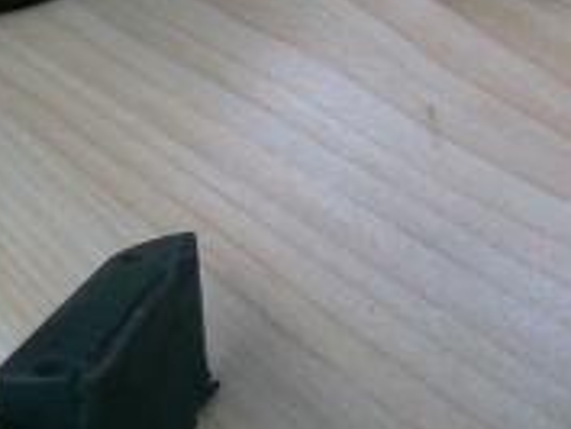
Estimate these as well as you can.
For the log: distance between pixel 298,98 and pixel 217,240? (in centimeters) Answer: 3.2
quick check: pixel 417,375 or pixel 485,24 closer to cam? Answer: pixel 417,375
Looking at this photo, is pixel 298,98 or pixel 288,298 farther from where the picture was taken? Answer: pixel 298,98
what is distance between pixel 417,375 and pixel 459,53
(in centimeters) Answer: 6.5
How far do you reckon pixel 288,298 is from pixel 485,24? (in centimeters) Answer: 6.9
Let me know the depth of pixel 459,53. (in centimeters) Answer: 13.2
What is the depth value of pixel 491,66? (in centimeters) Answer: 13.0
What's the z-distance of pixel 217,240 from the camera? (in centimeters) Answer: 11.8
